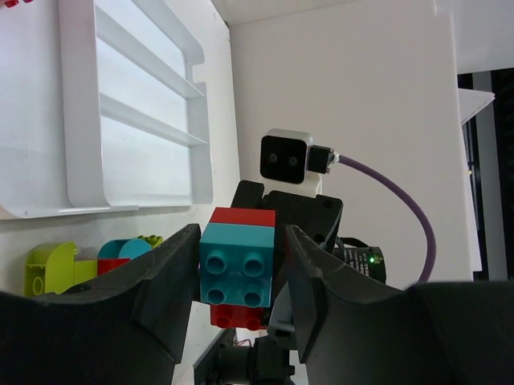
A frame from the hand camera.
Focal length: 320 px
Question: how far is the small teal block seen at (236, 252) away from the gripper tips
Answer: 0.7 inches.

